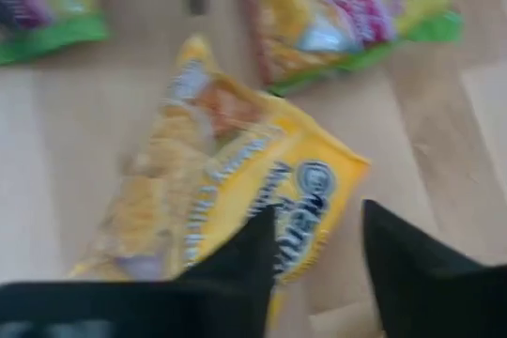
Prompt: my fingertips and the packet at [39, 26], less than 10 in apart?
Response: yes

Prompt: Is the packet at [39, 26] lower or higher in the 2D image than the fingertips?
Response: higher

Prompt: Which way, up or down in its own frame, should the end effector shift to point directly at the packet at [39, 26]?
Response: up

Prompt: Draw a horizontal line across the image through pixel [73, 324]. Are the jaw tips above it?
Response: yes

